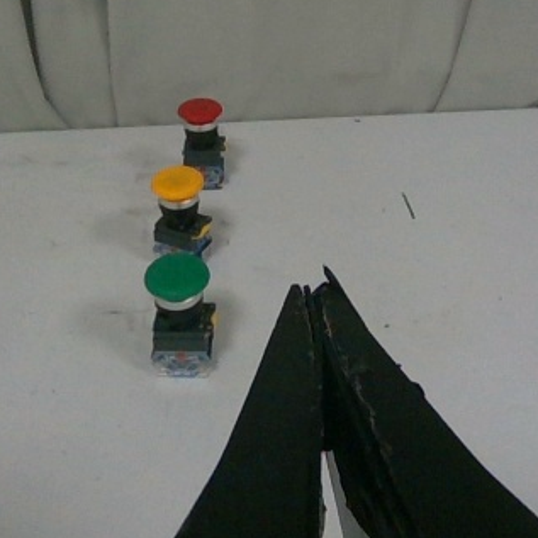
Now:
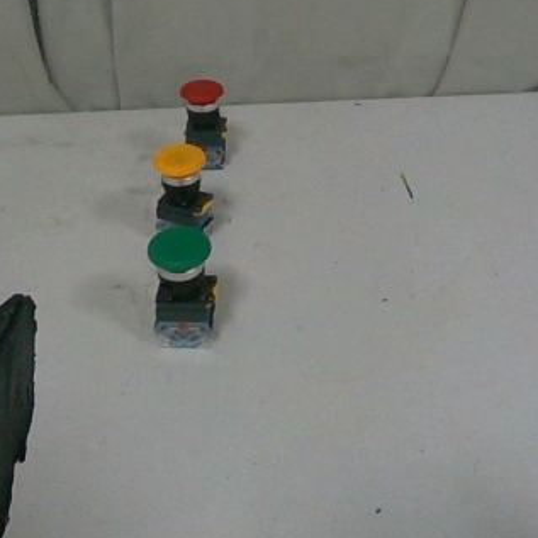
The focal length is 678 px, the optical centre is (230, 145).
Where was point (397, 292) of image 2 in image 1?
[400, 318]
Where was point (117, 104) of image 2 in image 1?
[114, 121]
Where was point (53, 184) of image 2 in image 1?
[49, 204]
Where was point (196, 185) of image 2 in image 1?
[193, 208]
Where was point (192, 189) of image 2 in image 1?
[190, 212]
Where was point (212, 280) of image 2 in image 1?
[211, 308]
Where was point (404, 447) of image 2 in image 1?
hidden
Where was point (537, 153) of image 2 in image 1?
out of view
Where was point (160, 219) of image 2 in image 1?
[157, 242]
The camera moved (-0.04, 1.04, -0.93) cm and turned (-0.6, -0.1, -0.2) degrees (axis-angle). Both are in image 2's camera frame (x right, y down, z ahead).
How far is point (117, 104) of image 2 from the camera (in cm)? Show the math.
Same point in image 1: (114, 121)
Lens distortion: small
With the camera's turn undone = (114, 121) rotated by (0.6, 0.1, 0.2) degrees = (115, 113)
Parallax in y = 113 - 104 = 9 px, too small to triangulate
Estimated depth ≈ 71.0 cm
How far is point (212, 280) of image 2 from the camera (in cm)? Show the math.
Same point in image 1: (211, 308)
Lens distortion: small
With the camera's turn undone = (211, 308) rotated by (0.6, 0.1, 0.2) degrees = (212, 300)
Parallax in y = 300 - 280 = 20 px
Pixels from centre = 300 - 145 = 155 px
Depth = (focal length × move down - pixels from centre × move ahead) / parallax = (678 × 1.04 - 155 × (-0.93)) / 20 = (705.12 - (-144.15)) / 20 = 849.27 / 20 = 42.5 cm
